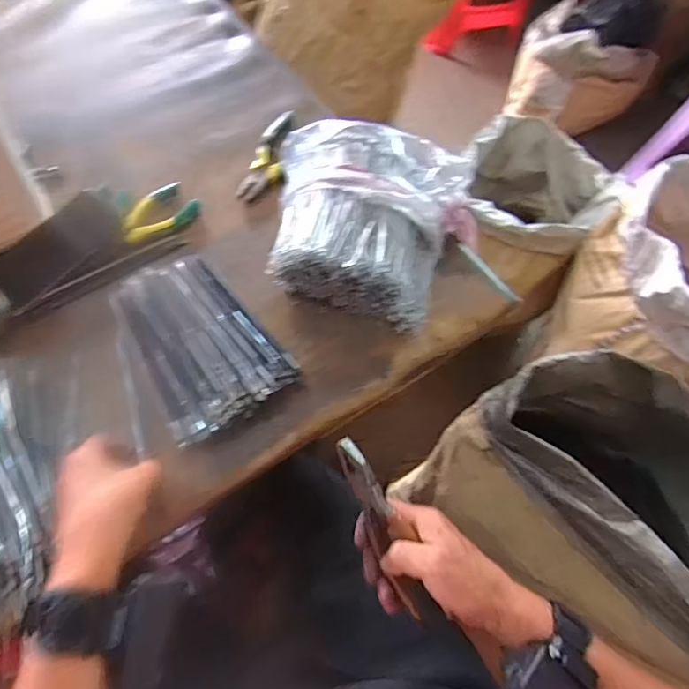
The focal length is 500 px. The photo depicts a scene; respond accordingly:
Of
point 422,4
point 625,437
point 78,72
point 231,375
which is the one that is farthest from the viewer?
point 422,4

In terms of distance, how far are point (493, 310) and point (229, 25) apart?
61.5 centimetres

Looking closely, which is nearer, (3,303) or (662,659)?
(3,303)

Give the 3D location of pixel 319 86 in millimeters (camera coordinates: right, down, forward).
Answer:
(-62, -582, 1113)

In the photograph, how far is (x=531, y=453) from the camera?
1.886ft

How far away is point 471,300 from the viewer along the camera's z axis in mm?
581

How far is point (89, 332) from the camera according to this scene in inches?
19.81

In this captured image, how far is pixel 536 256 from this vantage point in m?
0.898

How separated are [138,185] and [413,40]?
27.09 inches

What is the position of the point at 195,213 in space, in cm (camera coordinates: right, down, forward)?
(-18.3, -15.9, 58.3)

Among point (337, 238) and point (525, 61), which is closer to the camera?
point (337, 238)

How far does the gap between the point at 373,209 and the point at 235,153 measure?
24.9 centimetres

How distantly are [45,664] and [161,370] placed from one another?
0.816ft

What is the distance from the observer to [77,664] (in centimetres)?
29.7

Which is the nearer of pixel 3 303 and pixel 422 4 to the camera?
pixel 3 303

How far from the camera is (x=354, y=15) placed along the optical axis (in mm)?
989

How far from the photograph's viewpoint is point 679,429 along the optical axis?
70.9cm

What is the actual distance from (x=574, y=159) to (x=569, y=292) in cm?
34.4

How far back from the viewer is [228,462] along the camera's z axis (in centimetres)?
46.6

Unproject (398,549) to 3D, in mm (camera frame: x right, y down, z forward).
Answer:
(38, 156, 395)

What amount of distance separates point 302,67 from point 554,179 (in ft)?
1.931

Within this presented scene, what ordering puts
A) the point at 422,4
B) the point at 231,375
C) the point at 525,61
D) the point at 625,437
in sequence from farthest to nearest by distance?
the point at 525,61 > the point at 422,4 > the point at 625,437 > the point at 231,375

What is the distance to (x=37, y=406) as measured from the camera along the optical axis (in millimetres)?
461
